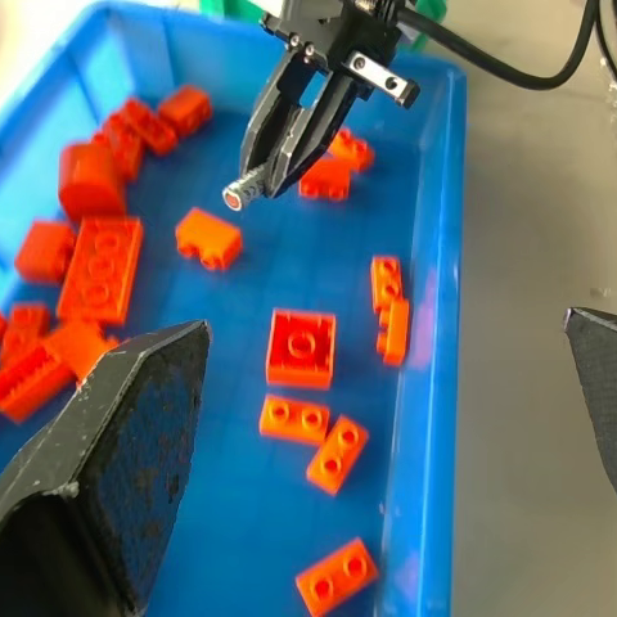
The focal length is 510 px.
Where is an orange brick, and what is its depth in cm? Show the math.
Location: (341, 449)
Edge pixels: (319, 485), (356, 424)
Size in pixels = √((356 - 319)² + (485 - 424)²) = 71 px
Physical size ≈ 3.0 cm
Distance from the camera = focal length × physical size / size in pixels = 510 × 3.0 / 71 = 21.5 cm
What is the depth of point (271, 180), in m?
0.269
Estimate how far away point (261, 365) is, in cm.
24.0
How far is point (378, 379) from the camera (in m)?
0.243
